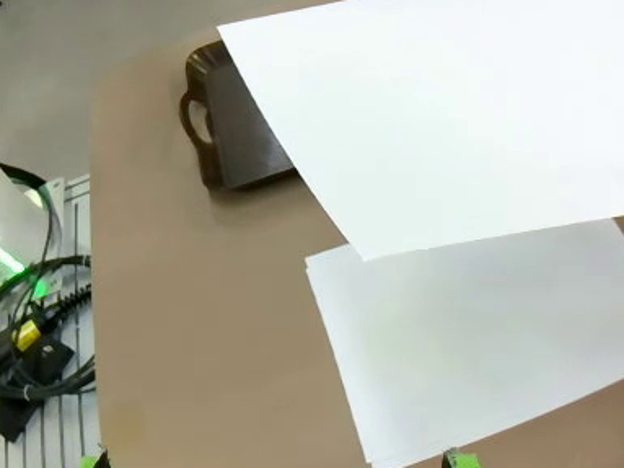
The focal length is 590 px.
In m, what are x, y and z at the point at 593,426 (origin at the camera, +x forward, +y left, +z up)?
(0.412, -0.226, -0.146)

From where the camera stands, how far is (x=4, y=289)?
0.769 meters

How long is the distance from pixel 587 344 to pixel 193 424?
0.346 metres

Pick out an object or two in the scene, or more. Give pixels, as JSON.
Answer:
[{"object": "held sheet", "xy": [500, 88]}]

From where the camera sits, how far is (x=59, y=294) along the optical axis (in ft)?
2.553

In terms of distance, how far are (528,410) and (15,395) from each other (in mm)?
601

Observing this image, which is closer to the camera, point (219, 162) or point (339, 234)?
point (339, 234)

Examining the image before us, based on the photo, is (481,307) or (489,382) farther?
(481,307)

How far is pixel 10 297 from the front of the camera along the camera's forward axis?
0.778m

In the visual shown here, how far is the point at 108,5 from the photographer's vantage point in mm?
2893

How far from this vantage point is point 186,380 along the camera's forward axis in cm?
51.1

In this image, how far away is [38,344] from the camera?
0.724 m

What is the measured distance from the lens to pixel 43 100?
247.0cm

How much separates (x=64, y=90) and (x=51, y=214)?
186.3 centimetres

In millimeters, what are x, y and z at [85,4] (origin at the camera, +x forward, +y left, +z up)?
(2992, 1251, 1328)

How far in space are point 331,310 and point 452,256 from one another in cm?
12.2

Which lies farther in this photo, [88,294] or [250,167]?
[88,294]

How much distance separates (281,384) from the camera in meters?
0.491
